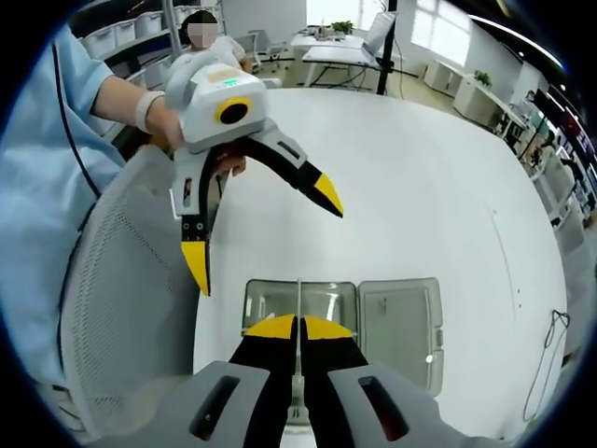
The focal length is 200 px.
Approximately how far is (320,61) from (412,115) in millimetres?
358

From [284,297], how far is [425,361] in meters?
0.199

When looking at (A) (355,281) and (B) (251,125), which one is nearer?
(B) (251,125)

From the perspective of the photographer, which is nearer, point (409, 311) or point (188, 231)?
point (188, 231)

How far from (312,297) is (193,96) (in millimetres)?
234

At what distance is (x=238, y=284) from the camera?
0.797ft

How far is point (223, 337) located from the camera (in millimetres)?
207

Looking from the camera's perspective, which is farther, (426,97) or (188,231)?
(426,97)

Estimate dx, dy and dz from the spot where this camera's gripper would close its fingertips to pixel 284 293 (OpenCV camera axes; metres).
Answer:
(-0.021, 0.019, 0.109)

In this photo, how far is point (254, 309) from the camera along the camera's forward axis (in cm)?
22.3

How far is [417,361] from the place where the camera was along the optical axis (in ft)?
0.529

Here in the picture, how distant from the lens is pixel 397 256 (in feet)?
0.839

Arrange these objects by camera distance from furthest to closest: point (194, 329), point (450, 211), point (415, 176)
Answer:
point (415, 176) → point (450, 211) → point (194, 329)

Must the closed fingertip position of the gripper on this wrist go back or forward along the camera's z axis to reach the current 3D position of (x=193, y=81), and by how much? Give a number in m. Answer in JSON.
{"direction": "back", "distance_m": 0.028}

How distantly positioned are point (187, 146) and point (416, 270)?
0.310 metres

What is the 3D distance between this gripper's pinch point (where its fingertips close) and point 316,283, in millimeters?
76

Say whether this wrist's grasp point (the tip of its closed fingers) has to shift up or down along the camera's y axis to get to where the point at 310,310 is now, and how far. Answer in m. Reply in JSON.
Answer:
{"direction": "down", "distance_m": 0.037}

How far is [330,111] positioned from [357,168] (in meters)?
0.227

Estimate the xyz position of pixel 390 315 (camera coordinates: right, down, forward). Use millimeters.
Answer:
(104, 99, 192)

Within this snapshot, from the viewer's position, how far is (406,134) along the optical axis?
40.7 cm

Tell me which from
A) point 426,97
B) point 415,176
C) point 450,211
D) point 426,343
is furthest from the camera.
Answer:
point 426,97

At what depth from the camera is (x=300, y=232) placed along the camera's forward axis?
10.94 inches

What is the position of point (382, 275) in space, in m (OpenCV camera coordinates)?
(0.112, 0.064, 0.243)

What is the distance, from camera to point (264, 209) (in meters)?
0.299

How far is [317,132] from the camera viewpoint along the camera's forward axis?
39.9cm

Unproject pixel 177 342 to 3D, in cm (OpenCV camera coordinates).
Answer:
(-18.2, 17.0, 21.8)

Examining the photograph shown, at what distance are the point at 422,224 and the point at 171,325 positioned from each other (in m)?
0.420
